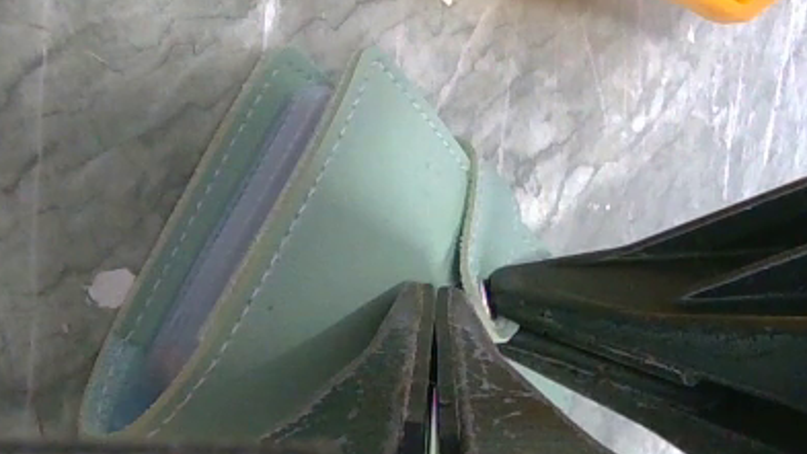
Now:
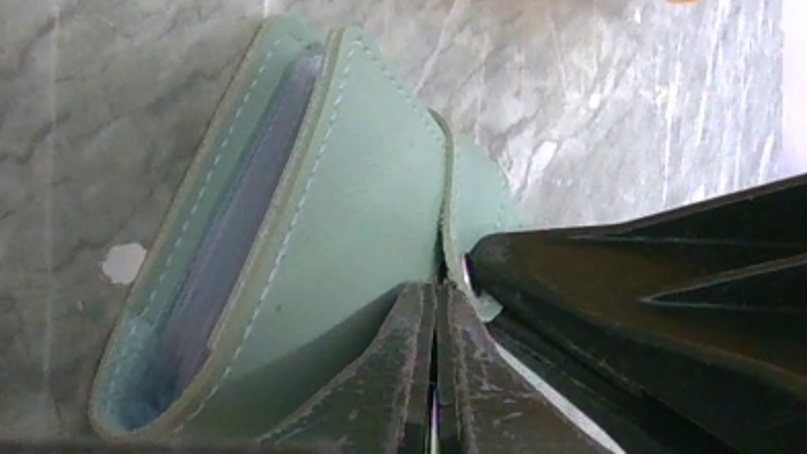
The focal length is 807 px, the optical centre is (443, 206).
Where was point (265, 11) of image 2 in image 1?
[264, 43]
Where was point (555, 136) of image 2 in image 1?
[592, 160]
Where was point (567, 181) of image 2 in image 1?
[606, 206]
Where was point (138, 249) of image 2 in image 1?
[126, 275]
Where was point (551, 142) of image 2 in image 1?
[587, 167]
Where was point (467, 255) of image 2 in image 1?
moved
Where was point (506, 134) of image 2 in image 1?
[534, 159]
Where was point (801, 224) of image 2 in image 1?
moved
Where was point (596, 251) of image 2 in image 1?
moved
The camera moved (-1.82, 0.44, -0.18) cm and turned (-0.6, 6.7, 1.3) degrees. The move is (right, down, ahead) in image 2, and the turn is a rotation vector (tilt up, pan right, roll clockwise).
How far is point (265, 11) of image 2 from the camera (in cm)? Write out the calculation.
Match in image 1: (264, 43)
Lens distortion: small
Corrected for the turn = (264, 43) rotated by (0.6, -6.7, -1.3) degrees = (157, 34)
Disparity in x = 157 - 265 = -108 px
Pixels from centre = 157 - 443 = -286 px
Depth = (focal length * move right - pixels from centre * move ahead) / disparity = (807 * (-1.82) - (-286) * (-0.18)) / (-108) = (-1468.74 - 51.48) / (-108) = -1520.22 / (-108) = 14.1 cm
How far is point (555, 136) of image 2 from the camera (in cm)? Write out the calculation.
Match in image 1: (592, 160)
Lens distortion: small
Corrected for the turn = (592, 160) rotated by (0.6, -6.7, -1.3) degrees = (495, 150)
Disparity in x = 495 - 555 = -60 px
Pixels from centre = 495 - 443 = 52 px
Depth = (focal length * move right - pixels from centre * move ahead) / disparity = (807 * (-1.82) - 52 * (-0.18)) / (-60) = (-1468.74 - (-9.36)) / (-60) = -1459.38 / (-60) = 24.3 cm
